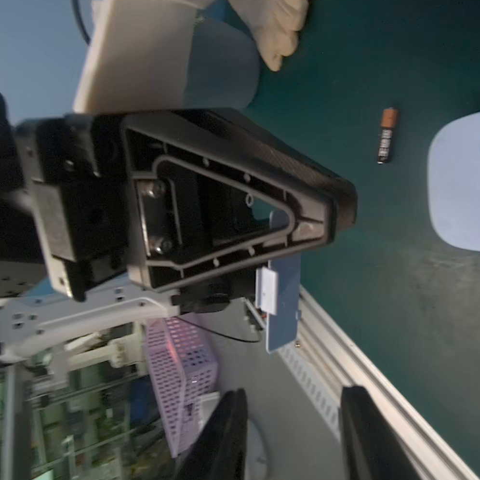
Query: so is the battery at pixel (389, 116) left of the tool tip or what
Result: no
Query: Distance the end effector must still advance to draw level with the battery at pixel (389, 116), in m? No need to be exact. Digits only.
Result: 0.27
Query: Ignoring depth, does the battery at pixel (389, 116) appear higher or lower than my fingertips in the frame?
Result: higher
